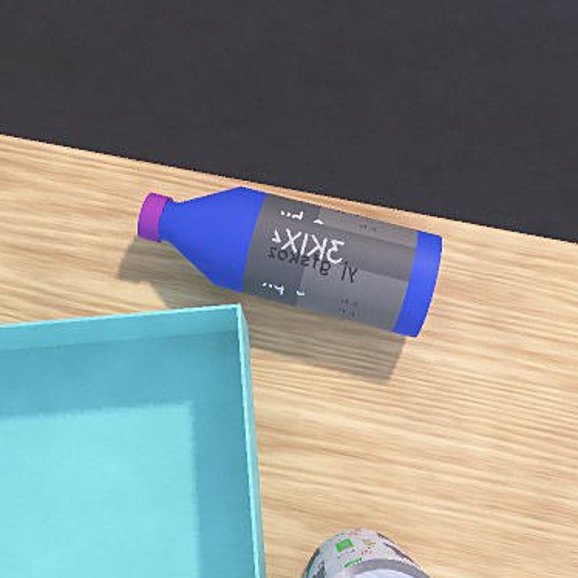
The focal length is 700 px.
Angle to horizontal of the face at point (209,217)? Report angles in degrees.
29
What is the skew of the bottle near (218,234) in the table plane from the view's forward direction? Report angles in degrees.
75
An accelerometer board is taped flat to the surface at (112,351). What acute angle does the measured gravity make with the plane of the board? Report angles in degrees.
90
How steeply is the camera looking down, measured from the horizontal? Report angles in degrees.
78
